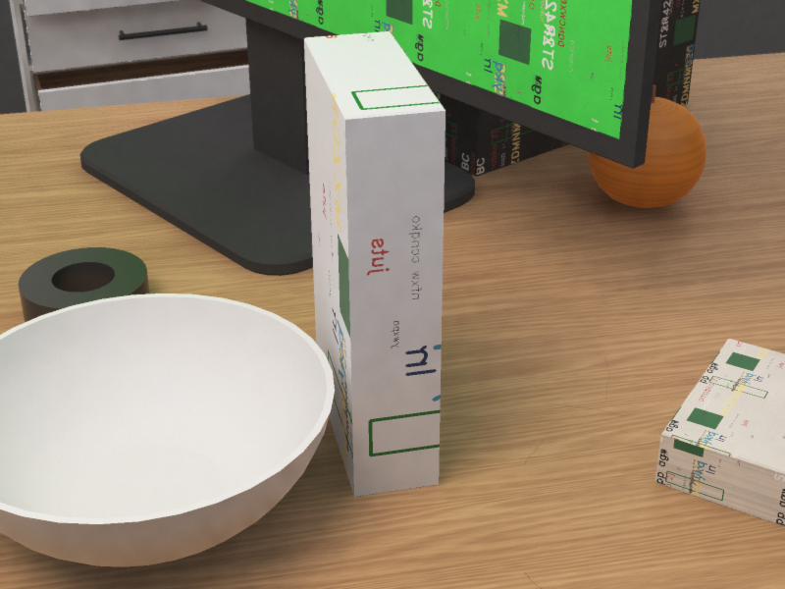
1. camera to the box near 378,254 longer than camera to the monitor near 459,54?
No
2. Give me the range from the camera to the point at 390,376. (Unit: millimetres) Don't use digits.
Four hundred ninety-eight millimetres
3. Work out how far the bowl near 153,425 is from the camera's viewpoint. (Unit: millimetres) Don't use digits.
Five hundred fifty-nine millimetres
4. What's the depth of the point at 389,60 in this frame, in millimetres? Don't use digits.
Four hundred ninety millimetres
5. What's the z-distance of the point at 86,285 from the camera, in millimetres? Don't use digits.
Six hundred seventy millimetres
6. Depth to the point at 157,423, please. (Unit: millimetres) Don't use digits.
Five hundred fifty-nine millimetres
